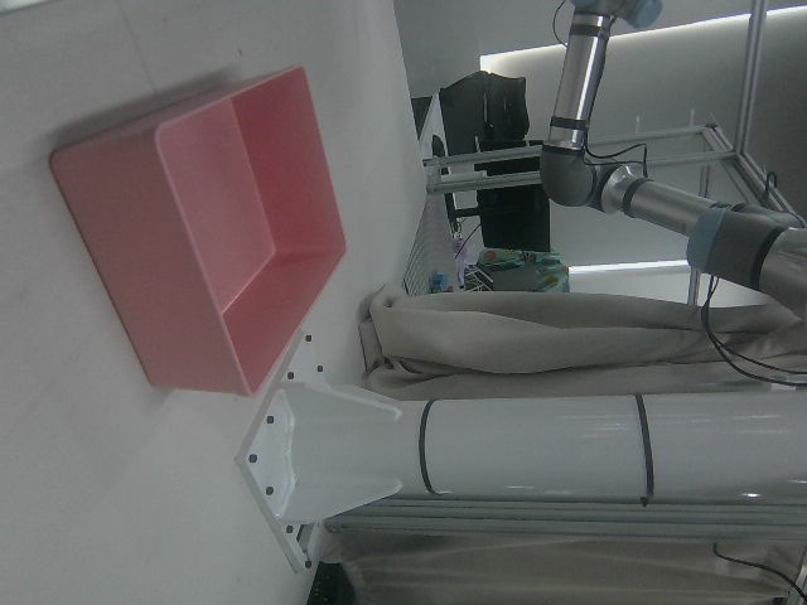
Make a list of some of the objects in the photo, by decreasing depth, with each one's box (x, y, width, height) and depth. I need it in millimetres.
white cylindrical post: [255, 386, 552, 137]; 752 mm
pink plastic box: [52, 68, 293, 327]; 642 mm

